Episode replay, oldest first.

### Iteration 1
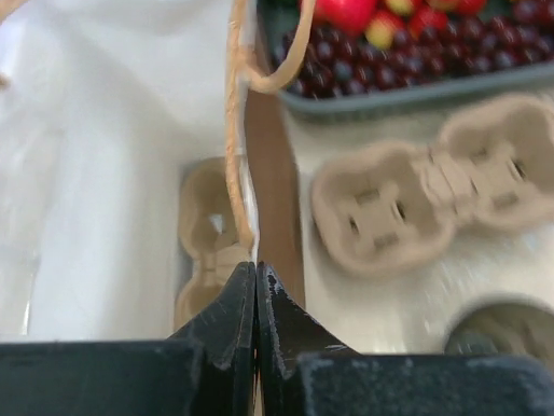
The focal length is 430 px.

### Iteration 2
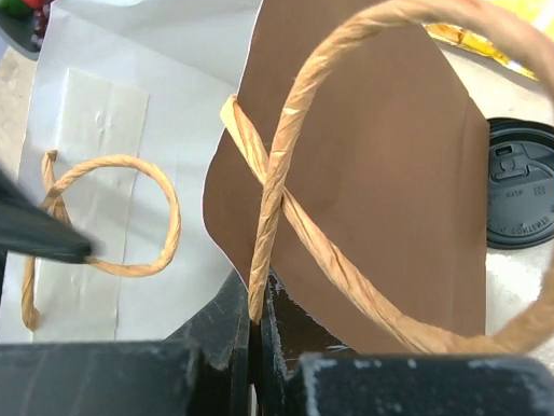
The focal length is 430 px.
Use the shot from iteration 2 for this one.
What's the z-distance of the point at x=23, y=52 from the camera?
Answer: 537 mm.
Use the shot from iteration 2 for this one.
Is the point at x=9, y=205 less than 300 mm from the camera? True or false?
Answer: True.
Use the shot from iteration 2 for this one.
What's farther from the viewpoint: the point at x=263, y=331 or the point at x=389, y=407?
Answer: The point at x=263, y=331.
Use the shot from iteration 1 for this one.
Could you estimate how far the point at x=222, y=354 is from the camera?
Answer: 71 mm.
